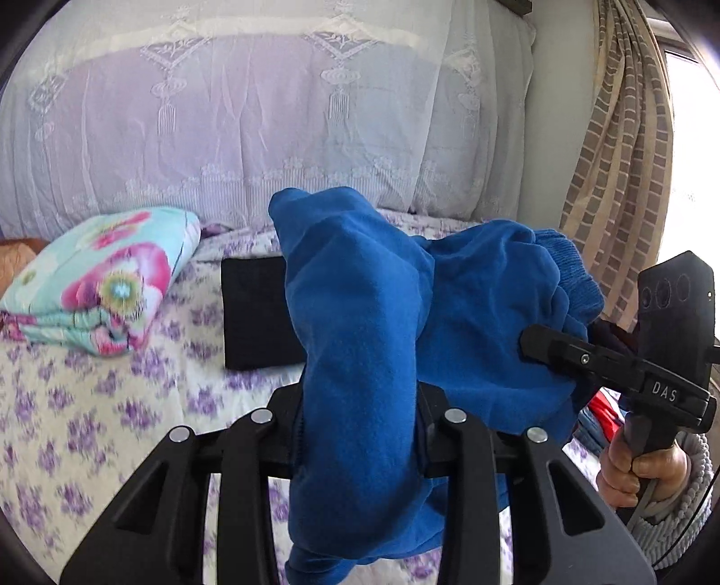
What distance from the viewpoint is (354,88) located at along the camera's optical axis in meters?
0.560

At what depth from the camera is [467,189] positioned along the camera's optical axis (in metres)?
0.775

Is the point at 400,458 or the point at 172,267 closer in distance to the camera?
the point at 400,458

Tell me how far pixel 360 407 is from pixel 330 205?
9.3cm

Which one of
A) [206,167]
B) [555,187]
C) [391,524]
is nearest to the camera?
[391,524]

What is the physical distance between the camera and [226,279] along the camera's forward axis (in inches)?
17.03

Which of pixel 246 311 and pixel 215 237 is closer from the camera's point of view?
pixel 246 311

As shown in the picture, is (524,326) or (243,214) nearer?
(524,326)

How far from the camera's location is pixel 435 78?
576 mm

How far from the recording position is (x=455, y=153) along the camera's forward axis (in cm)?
69.4

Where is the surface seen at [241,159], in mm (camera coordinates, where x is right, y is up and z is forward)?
(-291, 343, 592)

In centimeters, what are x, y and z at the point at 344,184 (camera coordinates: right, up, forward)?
(-3.5, 28.4, 66.6)

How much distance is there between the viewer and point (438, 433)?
0.072 meters

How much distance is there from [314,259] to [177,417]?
1.020 ft

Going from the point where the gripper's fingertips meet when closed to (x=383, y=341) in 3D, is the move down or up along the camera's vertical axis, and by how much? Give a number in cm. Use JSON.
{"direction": "up", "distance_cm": 2.1}

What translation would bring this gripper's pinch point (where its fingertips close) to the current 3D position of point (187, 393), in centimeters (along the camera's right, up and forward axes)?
(-22.7, -9.7, 17.3)

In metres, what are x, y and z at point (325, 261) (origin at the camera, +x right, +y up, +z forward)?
(-0.012, 0.013, 0.105)

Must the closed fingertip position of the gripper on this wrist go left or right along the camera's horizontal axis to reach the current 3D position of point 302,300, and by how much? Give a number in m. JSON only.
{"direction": "left", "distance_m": 0.020}

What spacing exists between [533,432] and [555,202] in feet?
3.261

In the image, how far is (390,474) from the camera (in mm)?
65

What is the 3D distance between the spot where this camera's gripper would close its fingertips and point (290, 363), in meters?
0.267

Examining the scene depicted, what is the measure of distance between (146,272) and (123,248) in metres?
0.098

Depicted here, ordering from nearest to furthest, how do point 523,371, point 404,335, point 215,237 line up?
point 404,335
point 523,371
point 215,237

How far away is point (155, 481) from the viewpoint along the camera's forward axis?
0.046 m

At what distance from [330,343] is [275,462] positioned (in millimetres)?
40

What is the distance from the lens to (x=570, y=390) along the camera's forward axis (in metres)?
0.110

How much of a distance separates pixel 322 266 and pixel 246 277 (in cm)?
37.8
